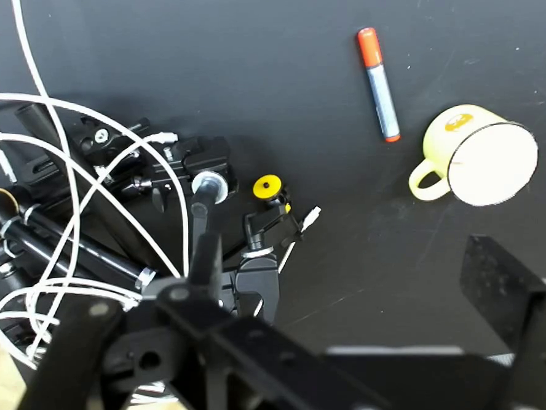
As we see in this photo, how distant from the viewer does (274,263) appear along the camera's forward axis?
1.544 feet

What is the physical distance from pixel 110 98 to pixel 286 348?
0.463 meters

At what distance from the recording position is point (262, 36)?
473mm

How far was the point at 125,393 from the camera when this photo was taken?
4.40 inches

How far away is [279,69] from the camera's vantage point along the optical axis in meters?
0.491

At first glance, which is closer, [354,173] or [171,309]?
[171,309]

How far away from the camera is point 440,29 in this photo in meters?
0.488

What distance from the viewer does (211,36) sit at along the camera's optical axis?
1.537ft

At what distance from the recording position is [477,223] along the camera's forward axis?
61.4cm

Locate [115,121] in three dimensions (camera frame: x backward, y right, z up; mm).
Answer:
(-500, -176, 94)

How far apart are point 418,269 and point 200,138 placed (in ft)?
1.167

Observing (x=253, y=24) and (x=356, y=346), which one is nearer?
(x=253, y=24)

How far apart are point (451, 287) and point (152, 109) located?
0.481 metres

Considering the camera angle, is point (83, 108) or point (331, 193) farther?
point (331, 193)

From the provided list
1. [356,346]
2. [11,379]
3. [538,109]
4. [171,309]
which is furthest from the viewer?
[11,379]

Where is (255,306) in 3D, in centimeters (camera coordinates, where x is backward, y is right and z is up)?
(-47.1, -1.9, -10.6)

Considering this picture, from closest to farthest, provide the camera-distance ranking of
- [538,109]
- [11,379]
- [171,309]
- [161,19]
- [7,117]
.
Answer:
[171,309] < [161,19] < [7,117] < [538,109] < [11,379]

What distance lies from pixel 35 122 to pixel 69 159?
1.98 inches

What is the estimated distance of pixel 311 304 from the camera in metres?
0.655

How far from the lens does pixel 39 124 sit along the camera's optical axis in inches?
18.23

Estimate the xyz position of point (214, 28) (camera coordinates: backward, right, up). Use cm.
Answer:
(-46.5, -6.1, 18.3)

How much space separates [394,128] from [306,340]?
34.8cm

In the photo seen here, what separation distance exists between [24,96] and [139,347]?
454 mm
